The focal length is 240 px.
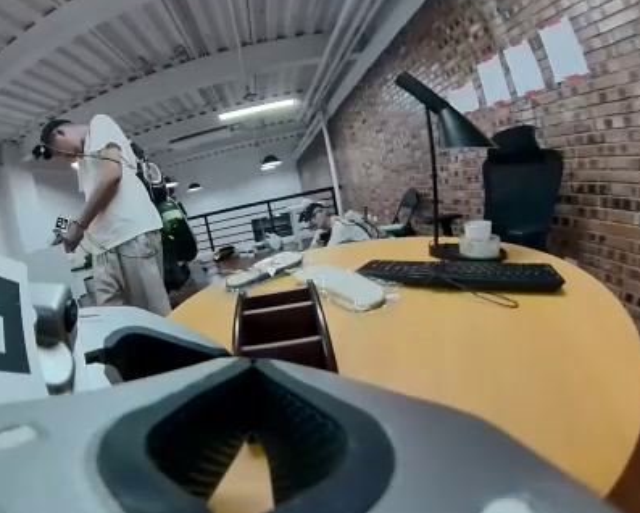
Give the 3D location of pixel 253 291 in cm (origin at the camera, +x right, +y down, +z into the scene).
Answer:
(-17.9, 9.8, 65.5)

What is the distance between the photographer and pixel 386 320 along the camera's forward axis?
1.451 ft

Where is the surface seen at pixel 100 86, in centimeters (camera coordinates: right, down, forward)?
(-272.8, -226.2, 189.5)

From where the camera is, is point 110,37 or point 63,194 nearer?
point 110,37

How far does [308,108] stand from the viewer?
173.49 inches

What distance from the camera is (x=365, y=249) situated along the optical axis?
0.895 metres

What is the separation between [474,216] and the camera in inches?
78.69

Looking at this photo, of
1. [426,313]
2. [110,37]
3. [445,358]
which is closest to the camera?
[445,358]

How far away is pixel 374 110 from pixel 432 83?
1247 millimetres

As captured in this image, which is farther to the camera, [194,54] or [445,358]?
[194,54]

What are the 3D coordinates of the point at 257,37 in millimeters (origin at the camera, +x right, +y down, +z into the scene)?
(-624, -2733, 2315)

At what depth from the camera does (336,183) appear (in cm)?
491.0

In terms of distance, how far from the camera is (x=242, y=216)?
4.290 m

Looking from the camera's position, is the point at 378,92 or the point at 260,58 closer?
the point at 260,58

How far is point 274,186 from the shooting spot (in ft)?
15.142

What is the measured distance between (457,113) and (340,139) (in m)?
4.395

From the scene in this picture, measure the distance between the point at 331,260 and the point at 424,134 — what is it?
2176 mm

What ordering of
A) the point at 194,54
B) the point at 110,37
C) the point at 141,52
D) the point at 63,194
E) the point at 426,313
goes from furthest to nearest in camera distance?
the point at 63,194, the point at 194,54, the point at 141,52, the point at 110,37, the point at 426,313

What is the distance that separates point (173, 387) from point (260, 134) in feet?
16.359

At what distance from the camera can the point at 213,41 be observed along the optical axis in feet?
6.816

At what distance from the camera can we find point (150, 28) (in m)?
1.459

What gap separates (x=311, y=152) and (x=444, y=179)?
10.271 feet

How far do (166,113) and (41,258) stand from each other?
13.289 feet
